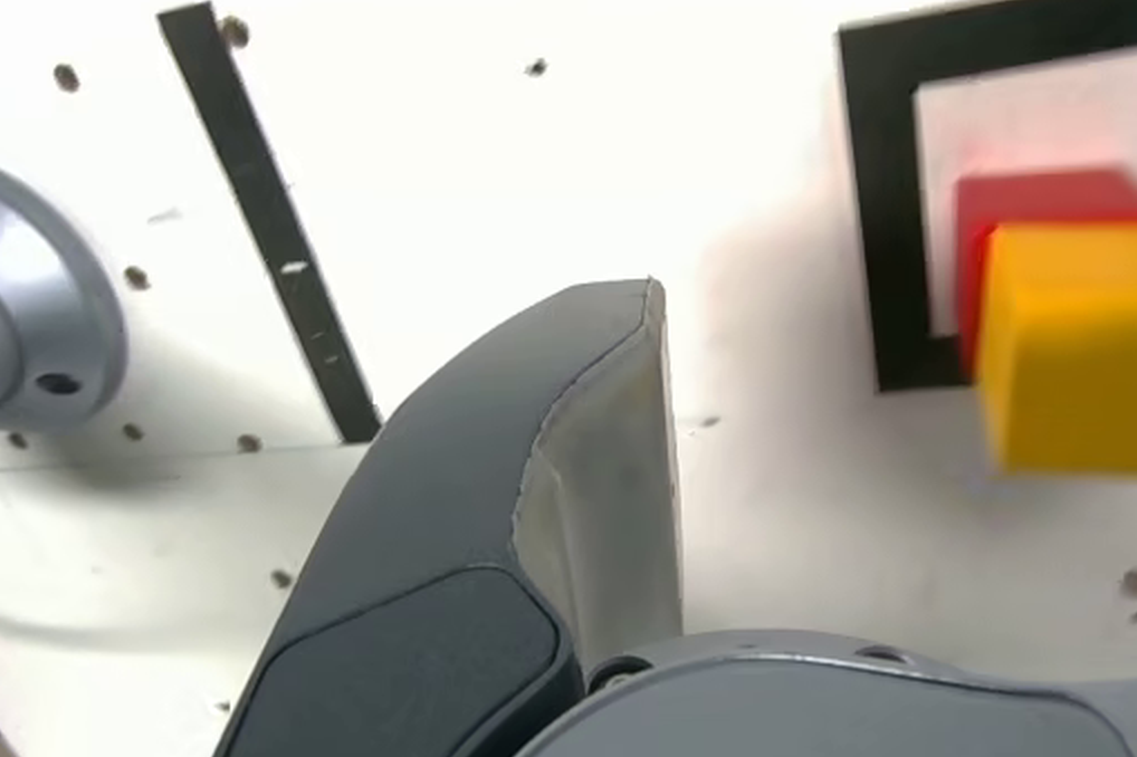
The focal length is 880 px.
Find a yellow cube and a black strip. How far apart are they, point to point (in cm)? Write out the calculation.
Yellow cube: pixel (1118, 324), depth ≈ 15.8 cm
Black strip: pixel (190, 27), depth ≈ 25.3 cm
Gap in the image plane ≈ 23.8 cm
Depth gap = 25.3 − 15.8 = 9.5 cm
Distance = √(gap in the image plane² + depth gap²) = √(23.8² + 9.5²) = 25.6 cm
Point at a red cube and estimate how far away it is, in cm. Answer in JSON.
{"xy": [1097, 195], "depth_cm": 20.3}
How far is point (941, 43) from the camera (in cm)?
21.5
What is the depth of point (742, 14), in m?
0.221
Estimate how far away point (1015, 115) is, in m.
0.220
